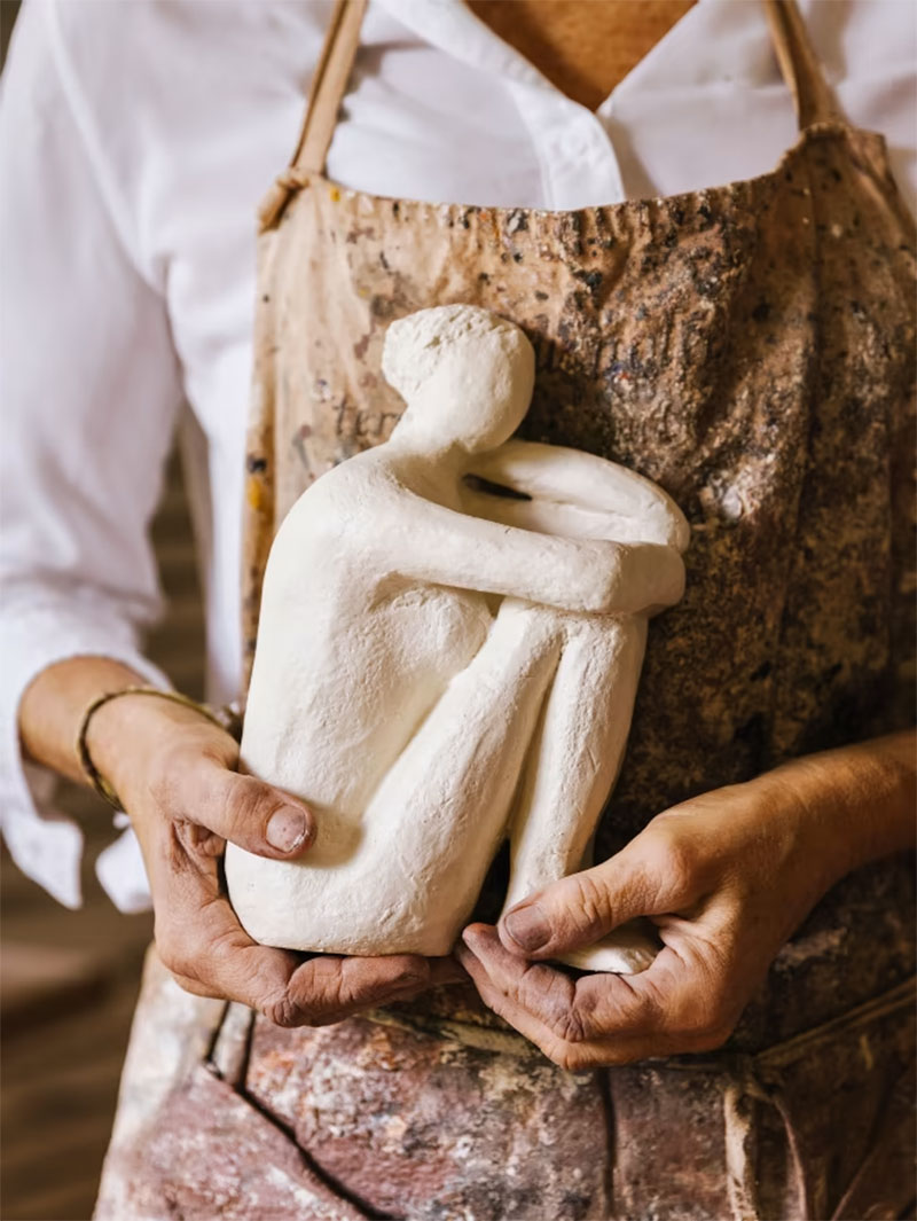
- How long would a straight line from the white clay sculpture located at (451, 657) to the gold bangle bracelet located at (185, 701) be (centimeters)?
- About 16.0 cm apart.
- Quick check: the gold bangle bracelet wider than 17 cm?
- nope
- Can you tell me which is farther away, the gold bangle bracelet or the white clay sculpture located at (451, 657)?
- The gold bangle bracelet sits farther back.
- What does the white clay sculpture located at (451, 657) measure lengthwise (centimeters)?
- About 23.1 cm.
